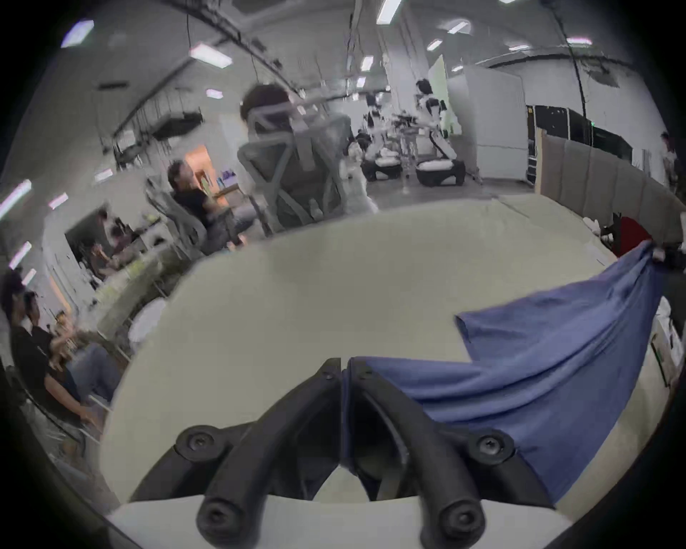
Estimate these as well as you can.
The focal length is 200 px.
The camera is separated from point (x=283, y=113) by 59.6 cm.
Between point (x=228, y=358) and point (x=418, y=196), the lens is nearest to point (x=228, y=358).
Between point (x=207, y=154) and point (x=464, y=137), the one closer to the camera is point (x=464, y=137).
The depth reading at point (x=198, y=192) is 119.0 cm.
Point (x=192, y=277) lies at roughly 84.1 cm from the camera.
